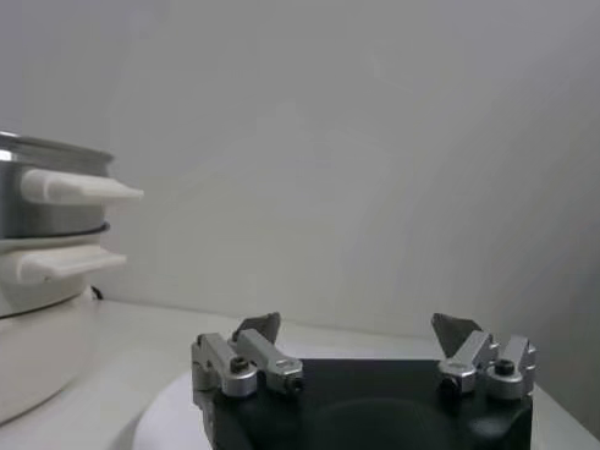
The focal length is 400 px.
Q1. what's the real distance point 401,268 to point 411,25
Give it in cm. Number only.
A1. 38.0

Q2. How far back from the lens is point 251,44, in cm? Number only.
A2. 63.1

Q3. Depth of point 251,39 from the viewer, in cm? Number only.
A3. 63.0

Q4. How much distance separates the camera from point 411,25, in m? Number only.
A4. 0.604

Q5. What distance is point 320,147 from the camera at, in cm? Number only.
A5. 62.8

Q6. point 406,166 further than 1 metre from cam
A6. no

